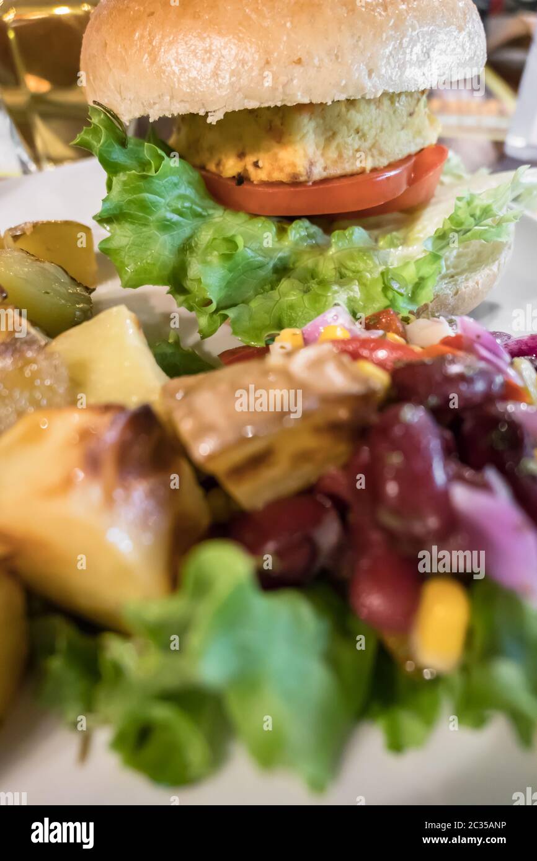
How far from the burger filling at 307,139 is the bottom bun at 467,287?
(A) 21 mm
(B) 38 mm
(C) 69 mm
C
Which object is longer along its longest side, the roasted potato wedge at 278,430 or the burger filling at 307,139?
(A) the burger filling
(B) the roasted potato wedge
A
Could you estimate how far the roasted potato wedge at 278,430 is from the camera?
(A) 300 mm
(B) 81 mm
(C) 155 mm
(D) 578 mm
C
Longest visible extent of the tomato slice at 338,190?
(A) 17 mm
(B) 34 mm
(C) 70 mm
C
